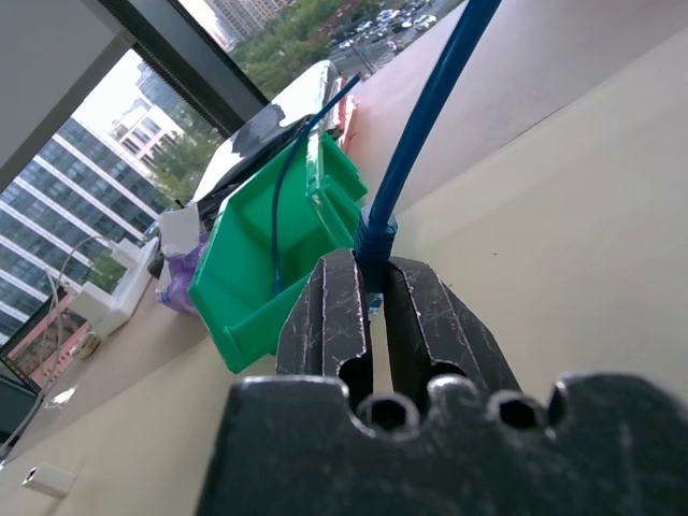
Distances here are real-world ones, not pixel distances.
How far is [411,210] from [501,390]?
255mm

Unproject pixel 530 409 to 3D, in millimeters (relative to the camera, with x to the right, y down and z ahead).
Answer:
(27, 22, 59)

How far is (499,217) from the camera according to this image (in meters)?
0.24

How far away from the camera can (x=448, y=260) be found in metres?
0.25

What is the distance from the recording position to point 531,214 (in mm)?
226

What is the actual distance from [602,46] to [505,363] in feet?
1.00

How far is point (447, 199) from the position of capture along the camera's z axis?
289 mm

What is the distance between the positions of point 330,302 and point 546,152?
0.23 metres

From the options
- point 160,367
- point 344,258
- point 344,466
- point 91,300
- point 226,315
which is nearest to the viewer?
point 344,466

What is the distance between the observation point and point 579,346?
160 millimetres

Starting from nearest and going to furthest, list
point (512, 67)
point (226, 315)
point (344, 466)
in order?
1. point (344, 466)
2. point (226, 315)
3. point (512, 67)

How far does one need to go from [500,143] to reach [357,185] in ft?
0.36

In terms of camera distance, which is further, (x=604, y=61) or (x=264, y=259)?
(x=264, y=259)

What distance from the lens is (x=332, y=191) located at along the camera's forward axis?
25.3 centimetres

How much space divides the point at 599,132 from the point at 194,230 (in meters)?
0.34

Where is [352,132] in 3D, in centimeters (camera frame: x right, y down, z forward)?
(1.9, -14.8, 50.4)

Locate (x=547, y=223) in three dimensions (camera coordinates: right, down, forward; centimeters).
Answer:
(10.8, -1.7, 21.3)

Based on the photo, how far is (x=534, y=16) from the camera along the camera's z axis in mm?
377

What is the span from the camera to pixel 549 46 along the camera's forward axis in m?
0.33

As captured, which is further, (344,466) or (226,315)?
(226,315)

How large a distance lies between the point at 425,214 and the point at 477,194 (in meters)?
0.04

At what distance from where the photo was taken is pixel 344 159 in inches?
12.41

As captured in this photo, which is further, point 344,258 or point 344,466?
point 344,258
